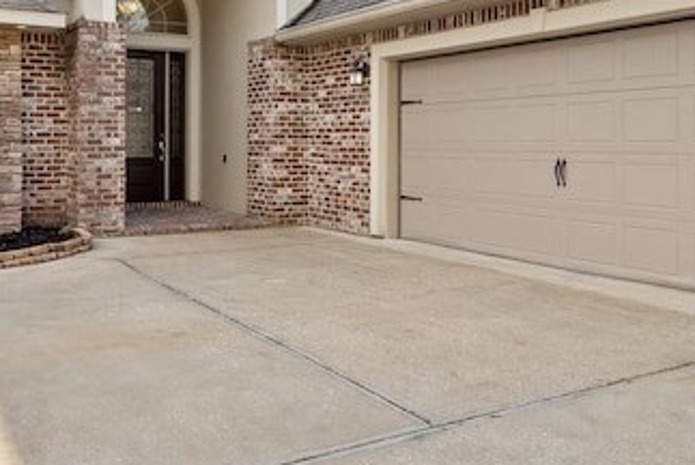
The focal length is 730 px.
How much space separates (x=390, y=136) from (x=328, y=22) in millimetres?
1629

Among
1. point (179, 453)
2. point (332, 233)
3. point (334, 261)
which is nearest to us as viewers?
point (179, 453)

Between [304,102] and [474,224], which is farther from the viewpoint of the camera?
[304,102]

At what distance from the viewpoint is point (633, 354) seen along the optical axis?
15.2 feet

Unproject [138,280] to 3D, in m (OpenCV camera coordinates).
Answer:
(-1.87, 0.42, 6.44)

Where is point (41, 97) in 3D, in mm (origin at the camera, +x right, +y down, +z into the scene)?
(-3907, -1710, 8855)

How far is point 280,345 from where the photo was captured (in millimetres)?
4606

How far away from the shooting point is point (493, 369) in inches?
168

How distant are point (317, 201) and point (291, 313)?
4.93 meters

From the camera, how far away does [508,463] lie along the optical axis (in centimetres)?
308

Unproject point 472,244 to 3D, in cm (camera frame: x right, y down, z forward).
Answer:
(138, 11, 837)

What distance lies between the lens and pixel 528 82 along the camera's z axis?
7550 mm

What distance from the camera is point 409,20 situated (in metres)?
8.26

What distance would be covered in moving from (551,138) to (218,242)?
4015mm

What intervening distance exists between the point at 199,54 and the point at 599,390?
9567mm

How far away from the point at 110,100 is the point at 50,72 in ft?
3.41

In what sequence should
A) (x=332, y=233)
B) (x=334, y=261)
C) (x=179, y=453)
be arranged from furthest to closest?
1. (x=332, y=233)
2. (x=334, y=261)
3. (x=179, y=453)

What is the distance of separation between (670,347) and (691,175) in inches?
81.2

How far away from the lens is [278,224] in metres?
10.3

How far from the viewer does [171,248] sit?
26.9 feet

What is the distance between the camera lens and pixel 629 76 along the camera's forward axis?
664cm

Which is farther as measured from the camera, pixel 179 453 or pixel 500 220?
pixel 500 220

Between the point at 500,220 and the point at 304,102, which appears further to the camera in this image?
the point at 304,102
